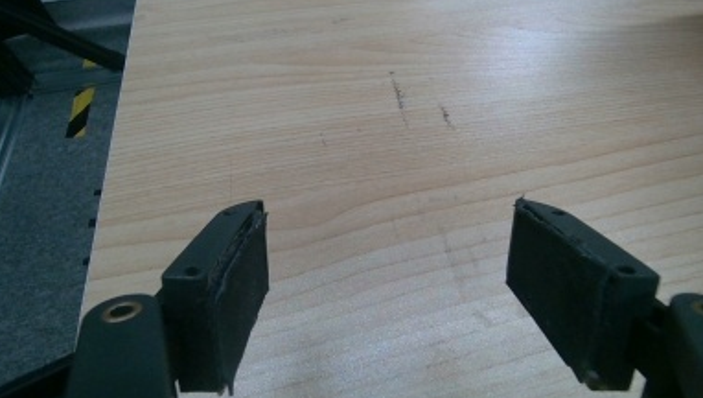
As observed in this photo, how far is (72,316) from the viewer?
742 millimetres

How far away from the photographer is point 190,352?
2.69 inches

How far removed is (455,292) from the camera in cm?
15.4

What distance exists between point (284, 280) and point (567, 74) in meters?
0.190

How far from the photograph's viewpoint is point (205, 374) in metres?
0.070

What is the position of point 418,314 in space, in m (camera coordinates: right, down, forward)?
(0.025, 0.043, 0.149)

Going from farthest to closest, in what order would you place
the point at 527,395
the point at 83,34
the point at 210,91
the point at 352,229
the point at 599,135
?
the point at 83,34 → the point at 210,91 → the point at 599,135 → the point at 352,229 → the point at 527,395

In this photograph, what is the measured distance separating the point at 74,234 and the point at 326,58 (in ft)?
2.801

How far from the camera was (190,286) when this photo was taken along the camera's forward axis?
0.066 metres

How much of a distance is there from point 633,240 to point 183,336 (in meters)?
0.175

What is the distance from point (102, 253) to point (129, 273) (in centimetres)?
1.8

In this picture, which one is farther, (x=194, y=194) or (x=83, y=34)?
(x=83, y=34)

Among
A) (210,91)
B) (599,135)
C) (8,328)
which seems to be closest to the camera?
(599,135)

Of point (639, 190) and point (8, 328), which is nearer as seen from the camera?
point (639, 190)

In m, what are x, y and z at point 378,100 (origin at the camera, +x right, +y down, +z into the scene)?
(0.014, -0.052, 0.213)

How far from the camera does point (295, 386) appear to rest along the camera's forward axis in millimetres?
135

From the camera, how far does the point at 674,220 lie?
0.558 ft

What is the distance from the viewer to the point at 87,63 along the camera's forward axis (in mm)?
1154

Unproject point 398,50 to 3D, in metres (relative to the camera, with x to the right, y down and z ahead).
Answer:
(0.028, -0.087, 0.236)

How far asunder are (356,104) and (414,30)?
0.074 metres

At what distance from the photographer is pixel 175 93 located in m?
0.219

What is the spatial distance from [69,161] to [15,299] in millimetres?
346

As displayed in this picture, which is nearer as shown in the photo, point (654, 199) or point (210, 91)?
point (654, 199)
